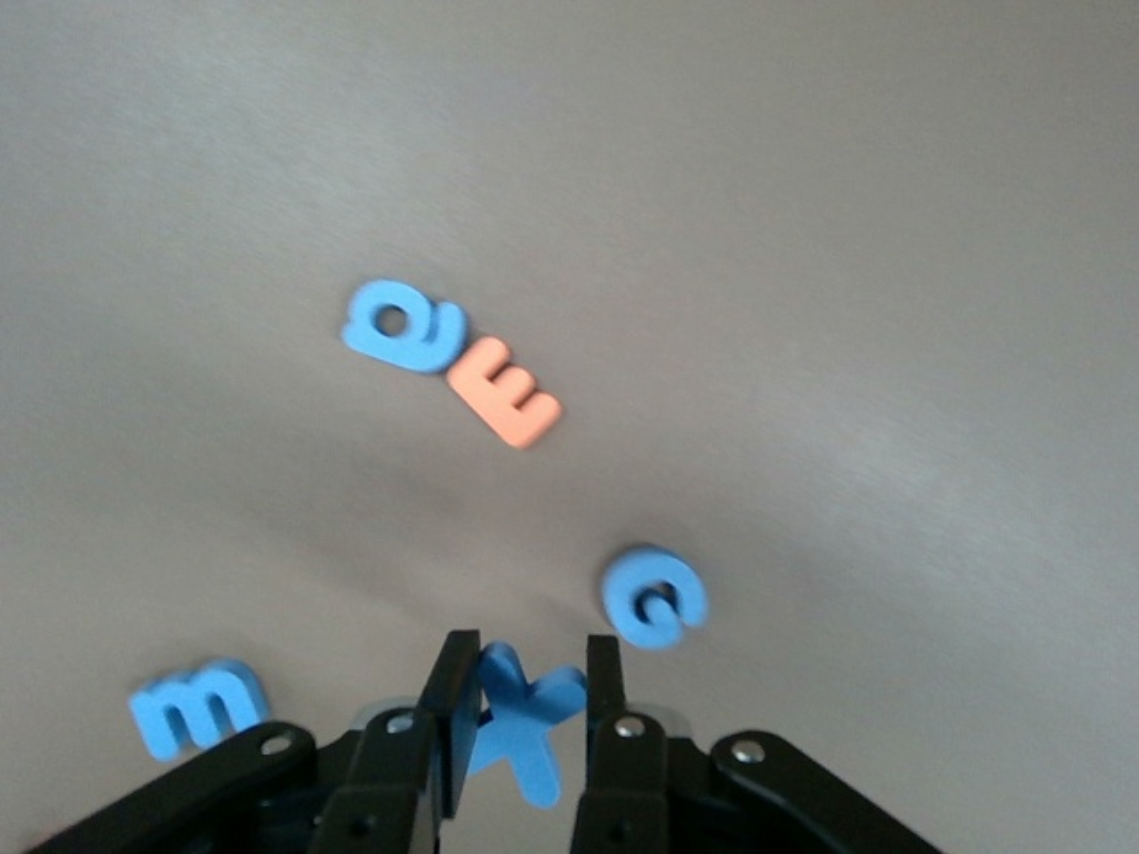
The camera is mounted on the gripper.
Input: Ignore everything else; how wide is the blue foam letter located at (433, 337)?
Output: 2.2 cm
Input: the orange letter located at (516, 413) how wide
Output: 2.0 cm
Input: What's the end-to-end length of the blue foam letter located at (433, 337)?
a) 6.5 cm
b) 3.6 cm
c) 2.0 cm
Output: b
Input: Roughly how long would you say the orange letter located at (516, 413) is?
a) 14.8 cm
b) 7.1 cm
c) 3.4 cm
d) 1.6 cm
Output: c
Input: Quick one: depth of the blue foam letter located at (433, 337)?
a) 20.8 cm
b) 40.5 cm
Output: a
